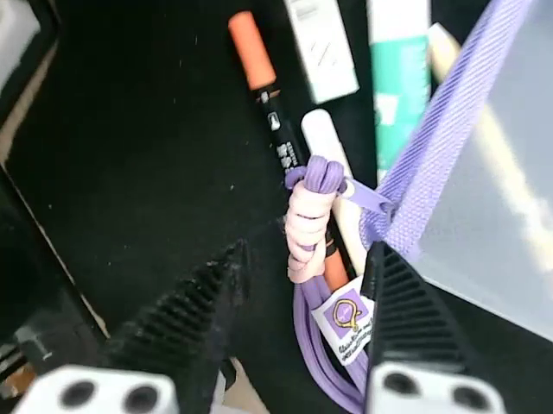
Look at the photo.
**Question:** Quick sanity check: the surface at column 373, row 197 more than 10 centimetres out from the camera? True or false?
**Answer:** true

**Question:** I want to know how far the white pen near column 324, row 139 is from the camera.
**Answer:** 15.0 centimetres

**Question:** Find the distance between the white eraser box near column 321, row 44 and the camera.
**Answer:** 13.5 centimetres

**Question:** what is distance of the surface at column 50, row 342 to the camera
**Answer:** 17.8 centimetres

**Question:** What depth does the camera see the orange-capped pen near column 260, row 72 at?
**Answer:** 14.0 centimetres

